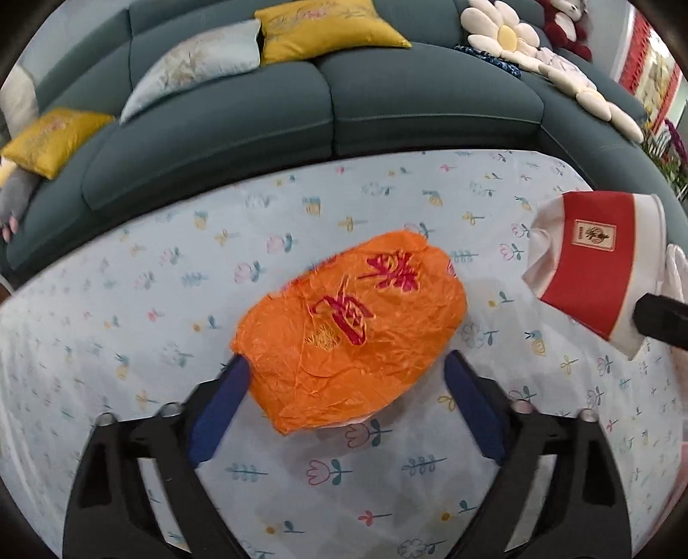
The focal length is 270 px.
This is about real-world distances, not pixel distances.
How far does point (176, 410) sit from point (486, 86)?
2.764ft

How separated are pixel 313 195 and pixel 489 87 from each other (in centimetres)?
69.1

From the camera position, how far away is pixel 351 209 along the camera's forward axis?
19.8cm

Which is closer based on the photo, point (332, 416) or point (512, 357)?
point (332, 416)

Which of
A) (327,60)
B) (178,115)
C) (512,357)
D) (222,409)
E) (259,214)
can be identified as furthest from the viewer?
(327,60)

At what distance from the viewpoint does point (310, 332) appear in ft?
0.431

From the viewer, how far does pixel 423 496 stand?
0.341ft

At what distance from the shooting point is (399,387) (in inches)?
4.50

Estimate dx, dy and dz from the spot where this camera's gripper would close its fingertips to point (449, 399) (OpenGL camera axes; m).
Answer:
(0.059, -0.033, 0.000)

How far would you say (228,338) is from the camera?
0.152 m

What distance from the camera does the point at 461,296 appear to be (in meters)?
0.131

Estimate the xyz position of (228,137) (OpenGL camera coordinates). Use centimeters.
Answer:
(-25.3, 30.7, -47.5)

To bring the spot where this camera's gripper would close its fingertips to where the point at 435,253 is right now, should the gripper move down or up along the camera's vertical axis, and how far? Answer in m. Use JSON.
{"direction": "up", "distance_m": 0.049}

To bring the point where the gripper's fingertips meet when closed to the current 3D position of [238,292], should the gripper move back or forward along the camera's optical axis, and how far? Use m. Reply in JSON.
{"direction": "forward", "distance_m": 0.037}

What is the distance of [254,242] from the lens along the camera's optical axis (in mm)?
187

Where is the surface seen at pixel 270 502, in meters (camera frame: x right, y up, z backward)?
(-0.041, -0.123, -0.103)

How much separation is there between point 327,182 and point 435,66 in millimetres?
606

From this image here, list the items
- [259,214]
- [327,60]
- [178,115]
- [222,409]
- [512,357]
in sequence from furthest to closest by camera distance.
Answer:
1. [327,60]
2. [178,115]
3. [259,214]
4. [512,357]
5. [222,409]

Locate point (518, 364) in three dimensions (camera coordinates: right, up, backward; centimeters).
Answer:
(11.0, -5.4, -13.6)

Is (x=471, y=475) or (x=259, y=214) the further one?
(x=259, y=214)

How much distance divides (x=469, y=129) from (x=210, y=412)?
78.9 cm

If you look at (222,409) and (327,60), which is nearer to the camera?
(222,409)

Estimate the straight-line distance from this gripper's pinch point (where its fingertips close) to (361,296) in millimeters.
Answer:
28

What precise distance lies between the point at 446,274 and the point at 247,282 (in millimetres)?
125

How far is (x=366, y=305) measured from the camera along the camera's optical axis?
13.1 centimetres

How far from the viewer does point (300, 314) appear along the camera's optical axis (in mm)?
138

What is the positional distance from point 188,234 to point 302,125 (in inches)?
17.20
